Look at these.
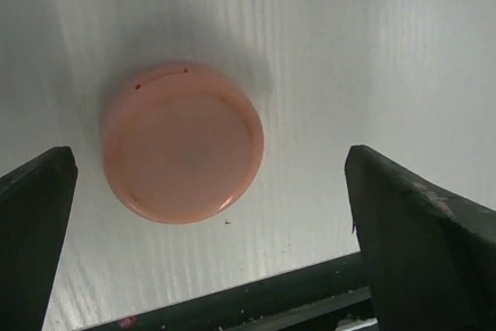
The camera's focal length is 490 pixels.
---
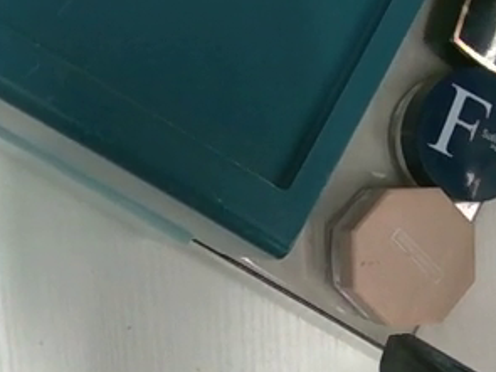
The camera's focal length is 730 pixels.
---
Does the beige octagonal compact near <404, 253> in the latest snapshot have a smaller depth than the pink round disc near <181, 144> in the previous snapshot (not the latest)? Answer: no
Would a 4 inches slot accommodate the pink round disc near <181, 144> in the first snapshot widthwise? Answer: yes
